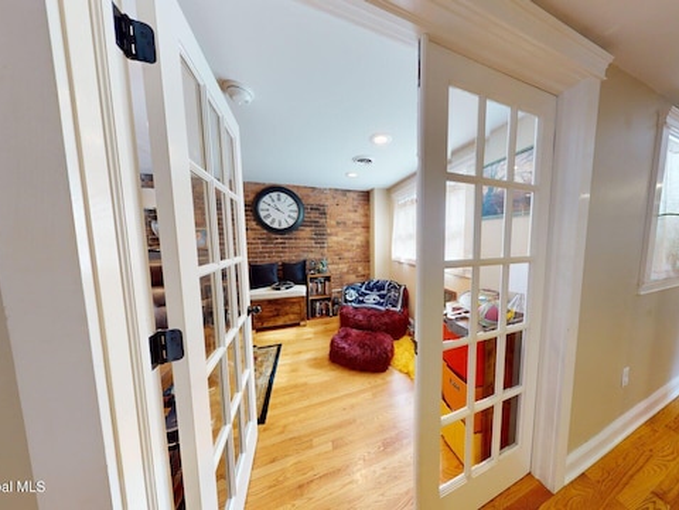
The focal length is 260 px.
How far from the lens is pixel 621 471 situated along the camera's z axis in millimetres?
1105

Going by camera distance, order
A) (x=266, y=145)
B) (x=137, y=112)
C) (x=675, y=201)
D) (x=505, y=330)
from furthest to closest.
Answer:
(x=266, y=145) > (x=675, y=201) > (x=505, y=330) > (x=137, y=112)

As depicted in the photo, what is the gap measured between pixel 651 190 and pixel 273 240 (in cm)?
396

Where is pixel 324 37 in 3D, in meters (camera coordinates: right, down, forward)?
(-0.03, -0.86, 1.03)

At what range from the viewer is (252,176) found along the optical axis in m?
3.54

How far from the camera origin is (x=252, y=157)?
2.68m

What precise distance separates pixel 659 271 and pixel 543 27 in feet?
5.14

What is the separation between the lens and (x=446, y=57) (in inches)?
31.2

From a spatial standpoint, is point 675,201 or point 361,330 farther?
point 361,330

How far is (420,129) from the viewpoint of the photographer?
0.80 metres

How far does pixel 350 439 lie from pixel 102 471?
1406mm

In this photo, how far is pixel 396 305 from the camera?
3183 mm

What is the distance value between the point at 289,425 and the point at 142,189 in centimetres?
169

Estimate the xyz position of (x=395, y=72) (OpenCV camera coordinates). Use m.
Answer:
(0.29, -0.87, 1.20)

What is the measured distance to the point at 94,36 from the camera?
52 cm

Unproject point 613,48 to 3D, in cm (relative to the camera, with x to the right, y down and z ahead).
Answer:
(114, -85, 89)

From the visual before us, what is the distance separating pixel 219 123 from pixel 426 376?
1311mm

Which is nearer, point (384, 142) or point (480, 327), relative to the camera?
point (480, 327)

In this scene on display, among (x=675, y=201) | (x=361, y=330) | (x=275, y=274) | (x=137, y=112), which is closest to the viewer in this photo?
(x=137, y=112)

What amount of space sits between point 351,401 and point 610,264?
183 cm

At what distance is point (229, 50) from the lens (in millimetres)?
1152

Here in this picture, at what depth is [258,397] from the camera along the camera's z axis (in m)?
2.09

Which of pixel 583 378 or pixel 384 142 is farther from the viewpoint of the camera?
pixel 384 142
